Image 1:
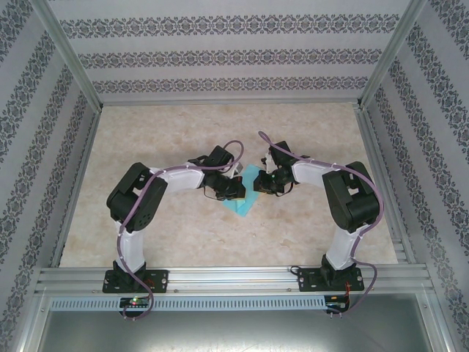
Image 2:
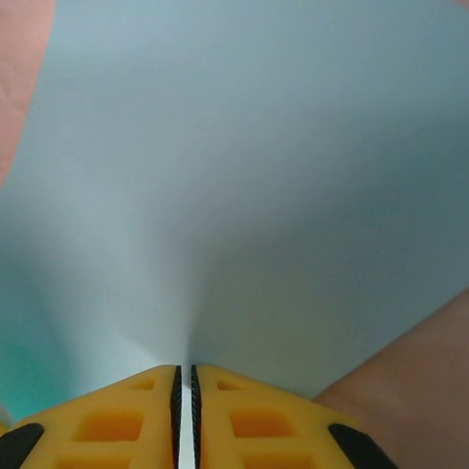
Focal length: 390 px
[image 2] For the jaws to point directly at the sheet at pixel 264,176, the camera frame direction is up.
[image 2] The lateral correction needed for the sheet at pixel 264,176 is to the right.
